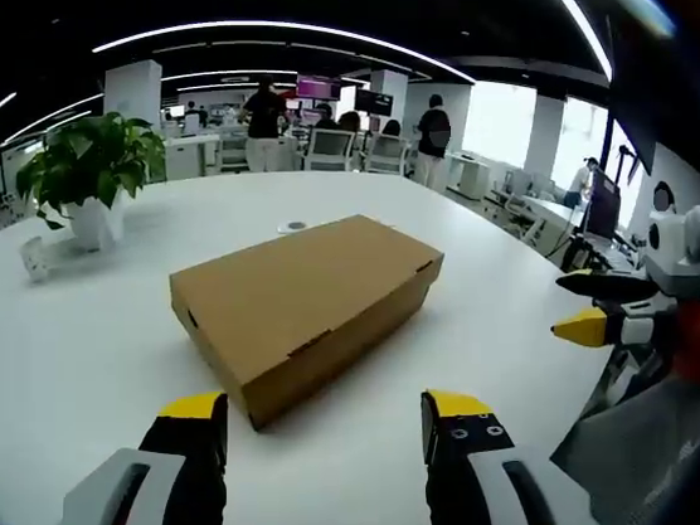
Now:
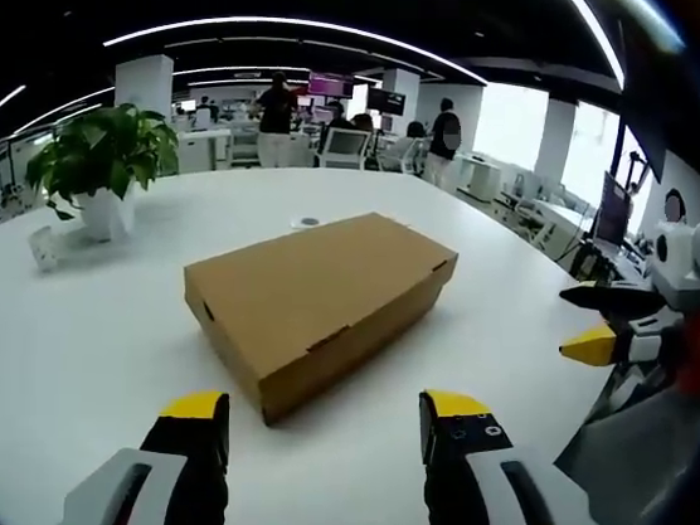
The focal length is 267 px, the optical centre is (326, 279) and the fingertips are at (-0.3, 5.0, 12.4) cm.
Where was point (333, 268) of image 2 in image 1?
[316, 273]
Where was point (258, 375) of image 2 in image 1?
[240, 382]
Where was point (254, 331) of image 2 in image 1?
[237, 337]
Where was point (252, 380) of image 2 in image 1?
[235, 387]
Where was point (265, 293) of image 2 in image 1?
[248, 300]
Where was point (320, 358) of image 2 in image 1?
[303, 363]
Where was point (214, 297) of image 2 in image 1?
[198, 305]
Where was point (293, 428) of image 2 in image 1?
[282, 433]
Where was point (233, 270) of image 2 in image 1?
[217, 276]
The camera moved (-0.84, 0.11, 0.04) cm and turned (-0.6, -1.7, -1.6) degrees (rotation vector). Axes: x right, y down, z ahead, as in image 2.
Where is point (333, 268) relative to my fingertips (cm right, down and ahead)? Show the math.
In image 1: (316, 273)
Lens distortion: small
Corrected for the turn = (316, 273) rotated by (0.6, 1.7, 1.6) degrees = (324, 270)
Parallax in x = 324 - 333 = -9 px, too small to triangulate
Estimated depth ≈ 26.7 cm
Right of the camera = (x - centre x) × depth / focal length = (333 - 326) × 26.7 / 267 = 0.7 cm
Down from the camera = (y - centre y) × depth / focal length = (268 - 279) × 26.7 / 267 = -1.1 cm
Offset = (right, down, depth) - fingertips = (0.7, -1.1, 26.7) - (-0.3, 5.0, 12.4) = (1.0, -6.1, 14.3) cm
Between the fingers? no
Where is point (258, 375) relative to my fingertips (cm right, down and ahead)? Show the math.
In image 1: (240, 382)
Lens distortion: too large to triangulate
Estimated depth ≈ 15.8 cm
Right of the camera ≈ -4.3 cm
Down from the camera ≈ 6.2 cm
Offset = (right, down, depth) - fingertips = (-4.3, 6.2, 15.8) - (-0.3, 5.0, 12.4) = (-4.0, 1.2, 3.4) cm
Between the fingers? no
